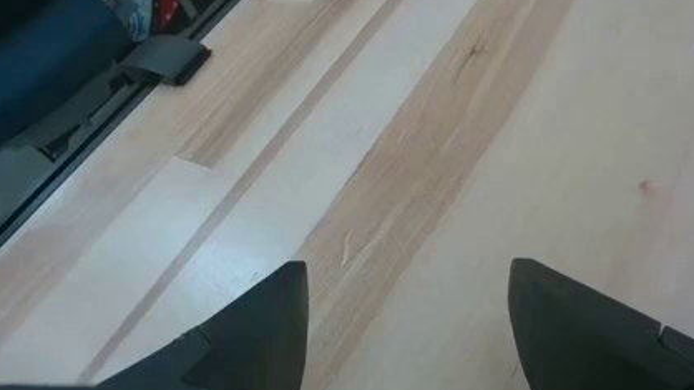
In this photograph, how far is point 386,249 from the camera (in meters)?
0.151

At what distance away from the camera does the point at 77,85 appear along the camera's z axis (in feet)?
3.846

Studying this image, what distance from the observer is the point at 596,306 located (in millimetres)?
81

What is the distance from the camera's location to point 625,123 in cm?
14.8

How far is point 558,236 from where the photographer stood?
0.134 metres

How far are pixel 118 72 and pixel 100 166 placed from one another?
0.199 feet

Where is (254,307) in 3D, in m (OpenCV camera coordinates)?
(-0.014, 0.017, 0.081)

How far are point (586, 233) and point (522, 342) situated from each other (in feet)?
0.154

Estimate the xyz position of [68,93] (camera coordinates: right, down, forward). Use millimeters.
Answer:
(-604, -220, 1173)

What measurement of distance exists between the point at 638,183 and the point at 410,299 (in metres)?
0.065

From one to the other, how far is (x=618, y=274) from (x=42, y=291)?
0.188 meters

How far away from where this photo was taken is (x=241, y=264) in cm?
16.8

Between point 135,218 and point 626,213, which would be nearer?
point 626,213

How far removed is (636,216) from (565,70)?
5.9cm

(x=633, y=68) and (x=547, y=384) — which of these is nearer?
(x=547, y=384)

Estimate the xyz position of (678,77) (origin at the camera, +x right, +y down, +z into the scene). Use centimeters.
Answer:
(9.5, -3.4, 15.1)

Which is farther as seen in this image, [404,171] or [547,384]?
[404,171]

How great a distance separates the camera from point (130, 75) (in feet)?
0.878

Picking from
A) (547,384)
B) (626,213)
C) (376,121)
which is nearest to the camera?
(547,384)

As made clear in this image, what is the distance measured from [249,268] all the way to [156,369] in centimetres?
10.3

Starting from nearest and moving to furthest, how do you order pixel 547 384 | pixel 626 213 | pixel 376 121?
pixel 547 384, pixel 626 213, pixel 376 121

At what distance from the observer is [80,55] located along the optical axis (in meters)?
1.143

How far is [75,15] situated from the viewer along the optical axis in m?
1.192
